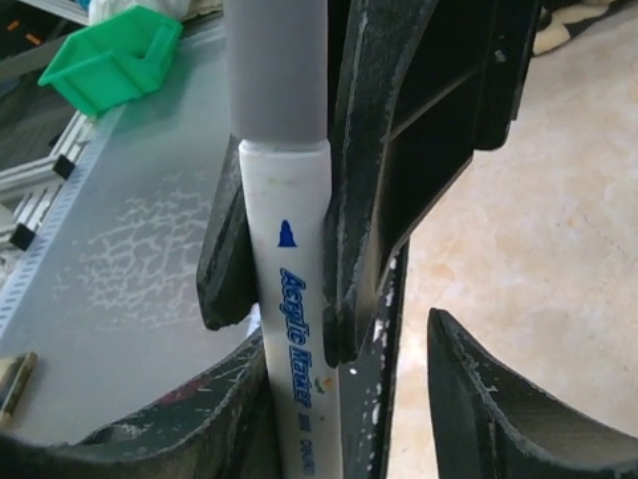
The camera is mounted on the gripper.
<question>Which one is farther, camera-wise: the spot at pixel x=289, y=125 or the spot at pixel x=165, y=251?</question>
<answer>The spot at pixel x=165, y=251</answer>
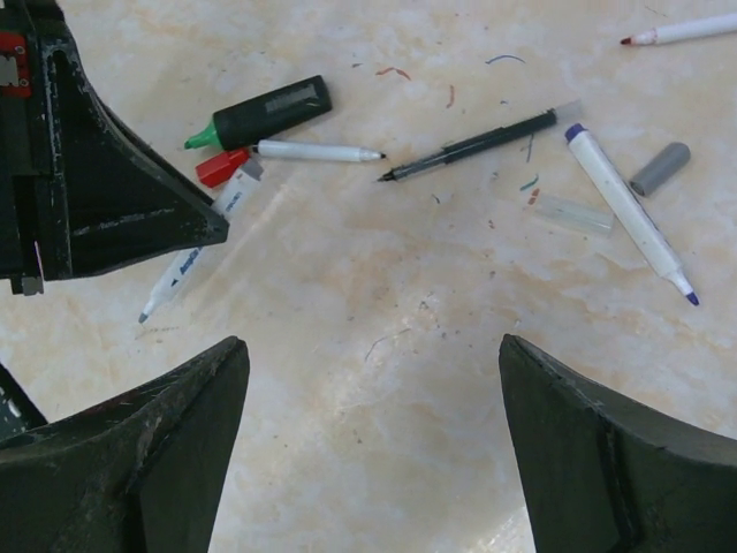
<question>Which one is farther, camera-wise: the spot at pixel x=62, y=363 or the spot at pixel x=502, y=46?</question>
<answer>The spot at pixel x=62, y=363</answer>
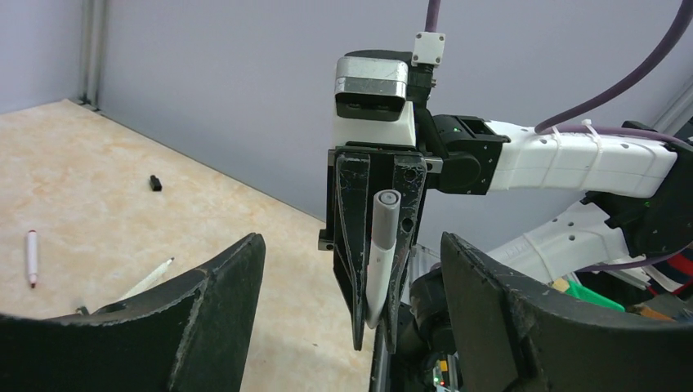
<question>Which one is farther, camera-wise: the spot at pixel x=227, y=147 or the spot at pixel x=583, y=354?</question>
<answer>The spot at pixel x=227, y=147</answer>
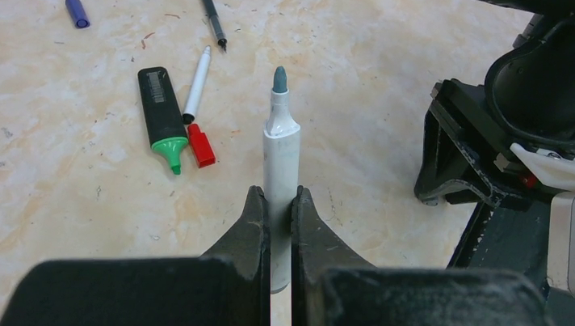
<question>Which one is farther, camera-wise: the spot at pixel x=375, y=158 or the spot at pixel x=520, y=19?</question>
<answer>The spot at pixel x=520, y=19</answer>
